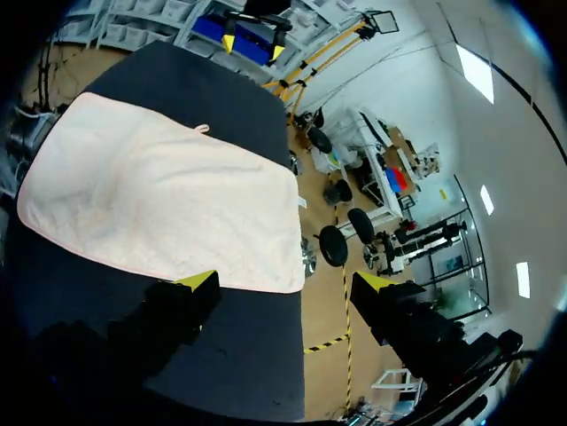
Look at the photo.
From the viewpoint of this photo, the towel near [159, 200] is 268 mm away.
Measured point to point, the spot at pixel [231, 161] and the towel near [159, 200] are 192 mm apart.
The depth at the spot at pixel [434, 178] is 3252 mm.
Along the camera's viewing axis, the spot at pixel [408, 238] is 2183 mm out.
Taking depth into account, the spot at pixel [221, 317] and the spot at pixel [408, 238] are 2626 mm apart.
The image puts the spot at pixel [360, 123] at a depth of 1841 mm.
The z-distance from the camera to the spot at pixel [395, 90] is 1835 mm.
